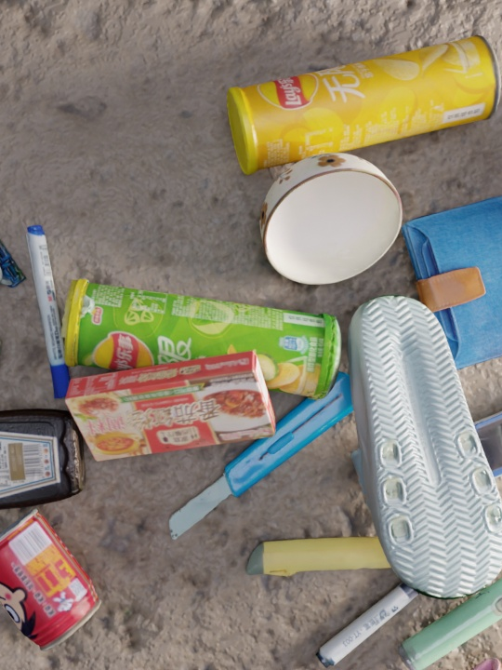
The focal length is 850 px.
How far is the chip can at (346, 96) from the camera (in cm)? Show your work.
Edges: (232, 132), (499, 75)
Physical span across the line of sight: about 22.5 cm
Apparent span = sqrt((499 - 232)^2 + (132 - 75)^2) = 273 px
Depth = focal length * physical span / apparent span = 850 * 22.5 / 273 = 70.1 cm
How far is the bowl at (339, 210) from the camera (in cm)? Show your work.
Edges: (260, 217), (403, 217)
Physical span across the line of sight: about 11.6 cm
Apparent span = 403 - 260 = 143 px
Depth = focal length * physical span / apparent span = 850 * 11.6 / 143 = 69.0 cm
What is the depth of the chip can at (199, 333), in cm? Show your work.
Edges: (63, 320), (340, 357)
Physical span across the line of sight: about 22.6 cm
Apparent span = sqrt((340 - 63)^2 + (357 - 320)^2) = 279 px
Depth = focal length * physical span / apparent span = 850 * 22.6 / 279 = 68.9 cm
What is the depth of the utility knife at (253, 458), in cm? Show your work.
Edges: (169, 529), (350, 388)
Physical span across the line of sight: about 19.2 cm
Apparent span = sqrt((350 - 169)^2 + (529 - 388)^2) = 229 px
Depth = focal length * physical span / apparent span = 850 * 19.2 / 229 = 71.3 cm
